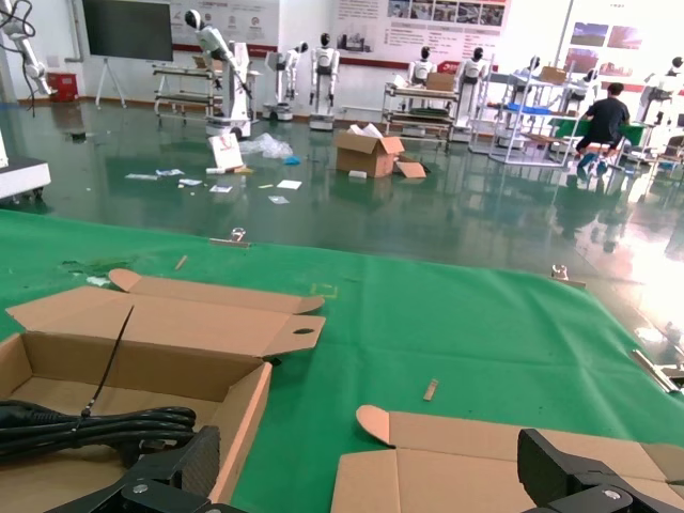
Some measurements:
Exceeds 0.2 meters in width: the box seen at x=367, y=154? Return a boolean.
True
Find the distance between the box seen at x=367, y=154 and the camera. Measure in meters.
Approximately 3.95 meters
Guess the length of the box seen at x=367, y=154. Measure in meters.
Approximately 0.55 meters
